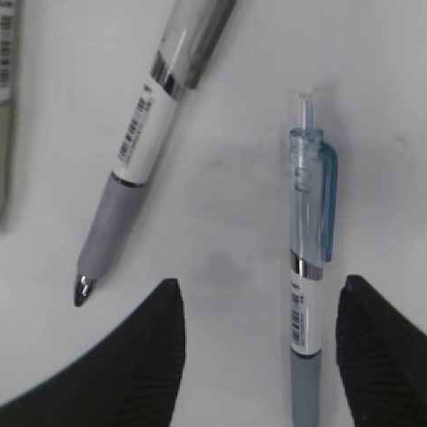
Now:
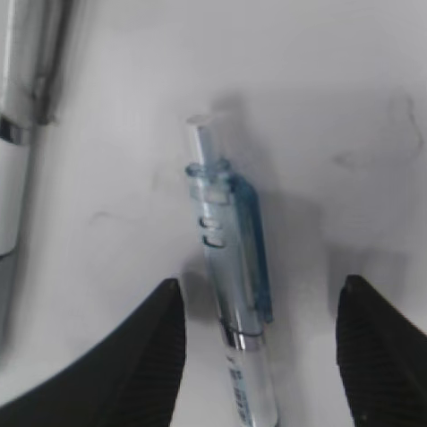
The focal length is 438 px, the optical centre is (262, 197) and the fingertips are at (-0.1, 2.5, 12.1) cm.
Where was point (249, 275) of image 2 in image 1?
[321, 219]
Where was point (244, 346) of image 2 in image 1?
[308, 275]
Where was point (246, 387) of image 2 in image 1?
[305, 310]
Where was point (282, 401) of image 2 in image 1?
[325, 332]
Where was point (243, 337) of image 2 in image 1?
[309, 267]
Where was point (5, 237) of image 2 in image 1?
[144, 170]
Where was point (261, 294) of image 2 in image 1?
[326, 237]
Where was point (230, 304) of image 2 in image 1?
[303, 239]
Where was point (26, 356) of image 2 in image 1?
[128, 276]
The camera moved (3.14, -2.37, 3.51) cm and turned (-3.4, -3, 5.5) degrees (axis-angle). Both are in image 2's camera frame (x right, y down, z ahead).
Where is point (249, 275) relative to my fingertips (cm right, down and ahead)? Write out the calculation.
Match in image 1: (321, 219)
Lens distortion: small
Corrected for the turn = (321, 219) rotated by (3.4, 3, -5.5) degrees = (345, 186)
Shift in x = 345 − 249 = 96 px
Pixels from centre = 345 − 262 = 83 px
Depth = (focal length × move right − pixels from centre × move ahead) / shift = (438 × 3.14 − 83 × 3.51) / 96 = (1375.32 − 291.33) / 96 = 1083.99 / 96 = 11.3 cm
Right of the camera = (x − centre x) × depth / focal length = (249 − 262) × 11.3 / 438 = -0.3 cm
Down from the camera = (y − centre y) × depth / focal length = (275 − 197) × 11.3 / 438 = 2.0 cm
From the fingertips = (right, down, depth) − fingertips = (-0.3, 2.0, 11.3) − (-0.1, 2.5, 12.1) = (-0.2, -0.5, -0.8) cm
Between the fingers? yes
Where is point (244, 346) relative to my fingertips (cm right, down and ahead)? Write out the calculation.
Match in image 1: (308, 275)
Lens distortion: small
Corrected for the turn = (308, 275) rotated by (3.4, 3, -5.5) degrees = (337, 243)
Shift in y = 243 − 346 = -103 px
Pixels from centre = 243 − 197 = 46 px
Depth = (focal length × move down − pixels from centre × move ahead) / shift = (438 × (-2.37) − 46 × 3.51) / (-103) = (-1038.06 − 161.46) / (-103) = -1199.52 / (-103) = 11.6 cm
Right of the camera = (x − centre x) × depth / focal length = (244 − 262) × 11.6 / 438 = -0.5 cm
Down from the camera = (y − centre y) × depth / focal length = (346 − 197) × 11.6 / 438 = 3.9 cm
From the fingertips = (right, down, depth) − fingertips = (-0.5, 3.9, 11.6) − (-0.1, 2.5, 12.1) = (-0.4, 1.4, -0.5) cm
Between the fingers? maybe
